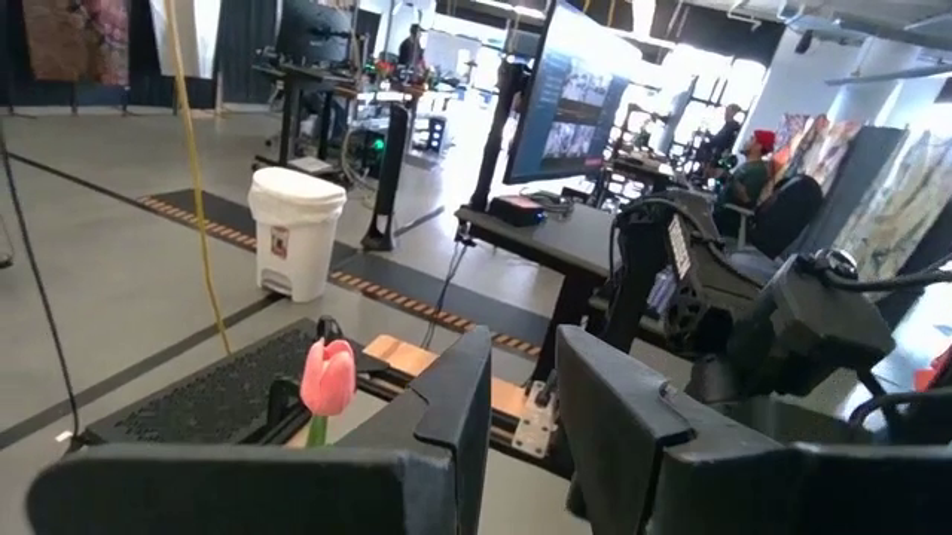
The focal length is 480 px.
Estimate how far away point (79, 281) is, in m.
2.243
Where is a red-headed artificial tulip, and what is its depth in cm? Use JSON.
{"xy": [329, 381], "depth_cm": 27.5}
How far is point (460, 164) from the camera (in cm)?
556.2
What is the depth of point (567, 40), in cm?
114.2
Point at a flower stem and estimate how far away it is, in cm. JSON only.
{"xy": [319, 421], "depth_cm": 30.2}
